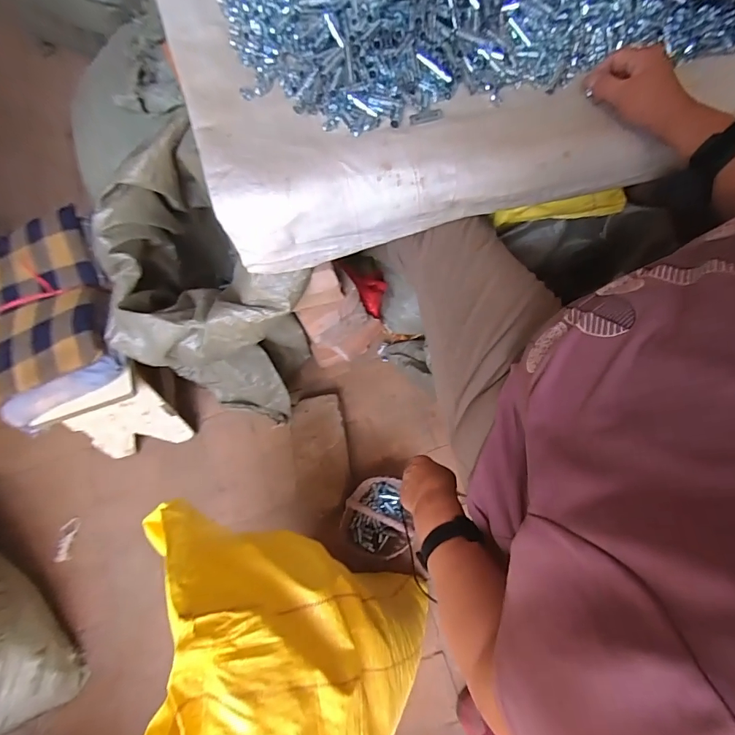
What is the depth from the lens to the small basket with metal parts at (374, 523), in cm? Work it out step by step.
Edges: (386, 476), (386, 561)
True span across the line of sight ≈ 16.0 cm
Span in the image = 561 - 476 = 85 px
Focal length ≈ 420 px
Distance from the camera = focal length · true span / span in the image = 420 · 16.0 / 85 = 79.1 cm
